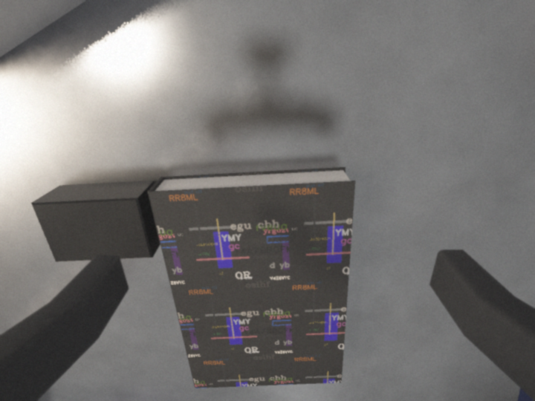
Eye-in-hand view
**Question:** sideways and vertical correction to aim the gripper at the book at pixel (258, 272)? Answer in a sentence.
**Answer:** Translate 10 mm to the left and 69 mm down.

**Question:** As seen by the hand camera, should the hand move up or down to line up on the spot at (306, 102)? Tell me briefly.
**Answer:** Up.

**Question:** Left or right: where is the block at pixel (98, 220) relative to the jaws? Tell me briefly.
**Answer:** My answer: left.

